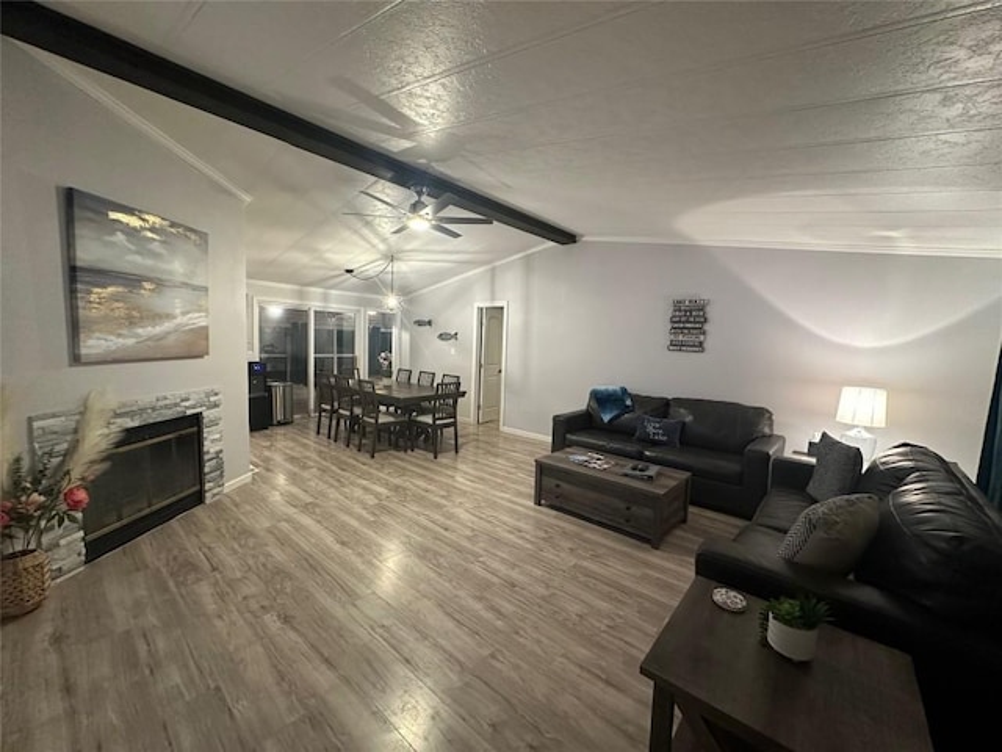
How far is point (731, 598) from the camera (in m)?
1.563
